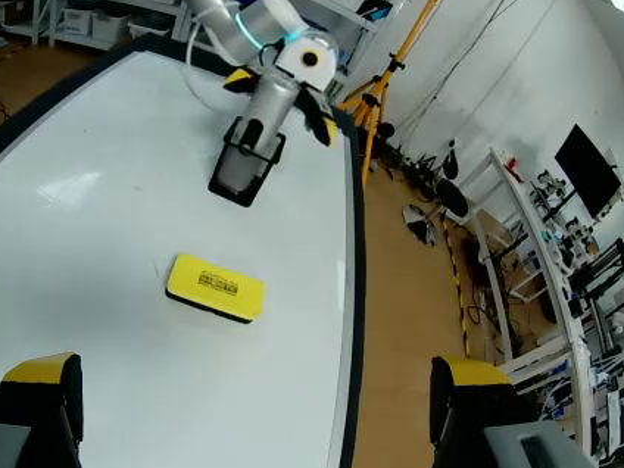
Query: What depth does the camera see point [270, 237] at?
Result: 44.4cm
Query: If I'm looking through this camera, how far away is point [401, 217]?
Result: 221.7cm
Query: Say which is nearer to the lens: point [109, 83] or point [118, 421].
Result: Point [118, 421]
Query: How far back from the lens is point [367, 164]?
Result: 200.9cm
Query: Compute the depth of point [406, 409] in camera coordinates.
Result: 130.3cm
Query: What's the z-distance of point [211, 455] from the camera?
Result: 24.1cm
